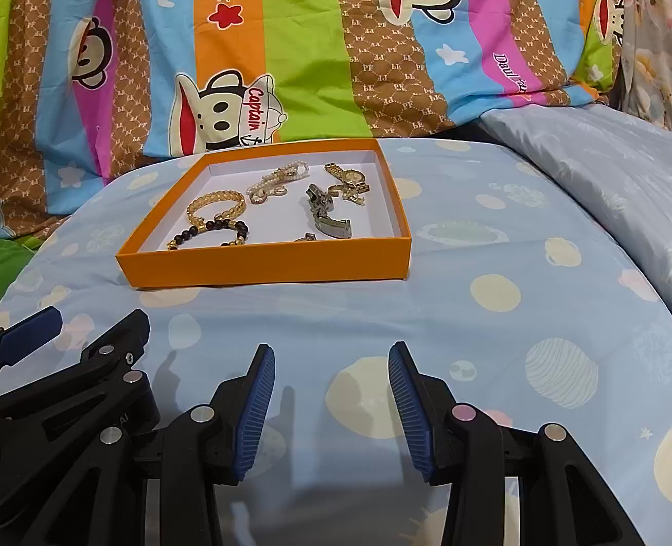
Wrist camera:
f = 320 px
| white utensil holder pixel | not found |
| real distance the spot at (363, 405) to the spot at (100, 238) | 32 cm |
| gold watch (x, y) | (350, 178) |
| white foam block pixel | can't see any white foam block |
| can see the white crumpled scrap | no |
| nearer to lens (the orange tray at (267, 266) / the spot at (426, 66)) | the orange tray at (267, 266) |
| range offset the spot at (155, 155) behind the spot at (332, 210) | 21 cm |
